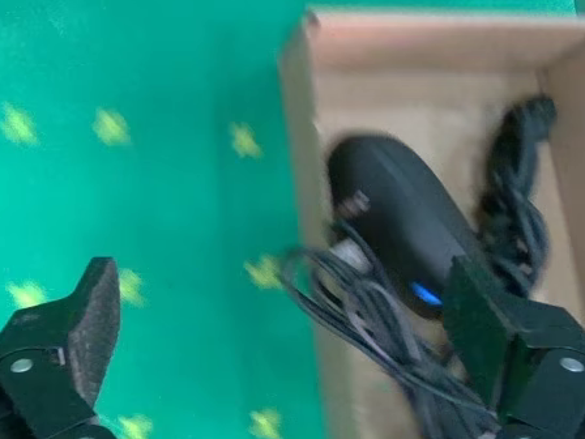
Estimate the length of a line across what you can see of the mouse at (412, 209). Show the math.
Real span ≈ 4.6 cm
Opposite edges: (367, 245), (442, 186)
Apparent span = √((442 − 367)² + (245 − 186)²) = 95 px
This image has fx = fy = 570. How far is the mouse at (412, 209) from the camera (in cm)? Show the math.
Depth = focal length × real span ÷ apparent span = 570 × 4.6 ÷ 95 = 27.6 cm
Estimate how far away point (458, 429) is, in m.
0.280
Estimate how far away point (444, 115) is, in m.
0.320
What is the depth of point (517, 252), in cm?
30.0
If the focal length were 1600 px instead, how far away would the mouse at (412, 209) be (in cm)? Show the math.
Depth = focal length × real span ÷ apparent span = 1600 × 4.6 ÷ 95 = 77.5 cm
